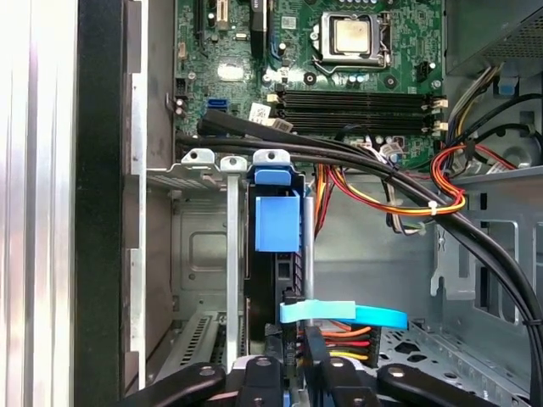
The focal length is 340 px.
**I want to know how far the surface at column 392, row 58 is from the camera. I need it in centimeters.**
30.7 cm

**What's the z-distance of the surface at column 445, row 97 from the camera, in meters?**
0.294 m

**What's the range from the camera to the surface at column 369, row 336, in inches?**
6.7 in

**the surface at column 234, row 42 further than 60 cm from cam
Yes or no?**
No

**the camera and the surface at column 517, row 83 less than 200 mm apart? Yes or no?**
No

